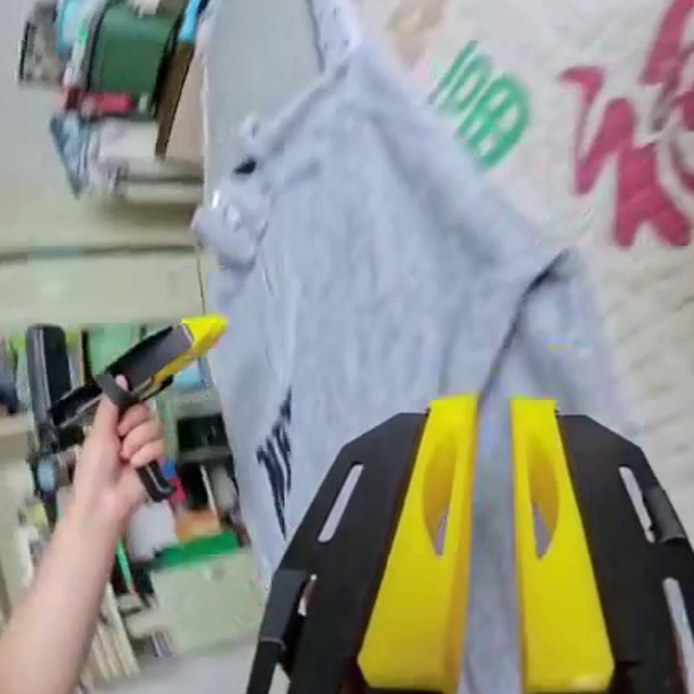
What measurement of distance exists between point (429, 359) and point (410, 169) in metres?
0.118

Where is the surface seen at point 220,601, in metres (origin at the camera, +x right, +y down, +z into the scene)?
(-0.660, 1.141, 1.928)

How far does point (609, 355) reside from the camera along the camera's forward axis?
0.164 metres

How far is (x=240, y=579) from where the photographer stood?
200.2 cm

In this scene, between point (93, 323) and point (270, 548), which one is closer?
point (270, 548)

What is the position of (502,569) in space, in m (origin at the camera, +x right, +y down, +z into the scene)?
(0.082, 0.124, 0.220)

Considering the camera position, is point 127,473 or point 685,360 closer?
point 685,360

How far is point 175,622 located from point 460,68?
2.276m

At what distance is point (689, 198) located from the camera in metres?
0.124

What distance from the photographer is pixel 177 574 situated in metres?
1.911

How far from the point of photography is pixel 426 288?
262 mm

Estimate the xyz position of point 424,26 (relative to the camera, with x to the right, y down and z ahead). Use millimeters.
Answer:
(35, -209, 257)

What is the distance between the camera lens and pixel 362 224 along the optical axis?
32.3 centimetres

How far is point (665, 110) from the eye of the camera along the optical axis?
5.02 inches

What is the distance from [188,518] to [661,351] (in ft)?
8.157

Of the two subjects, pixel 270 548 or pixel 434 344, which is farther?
pixel 270 548

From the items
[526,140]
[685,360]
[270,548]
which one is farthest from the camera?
[270,548]

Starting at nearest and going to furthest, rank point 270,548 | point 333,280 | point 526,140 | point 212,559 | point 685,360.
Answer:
point 685,360, point 526,140, point 333,280, point 270,548, point 212,559

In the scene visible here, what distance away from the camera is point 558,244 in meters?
0.181

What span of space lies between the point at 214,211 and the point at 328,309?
0.792 ft

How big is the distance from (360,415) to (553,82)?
0.809 feet

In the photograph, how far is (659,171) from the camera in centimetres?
13.4

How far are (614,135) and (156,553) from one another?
97.59 inches
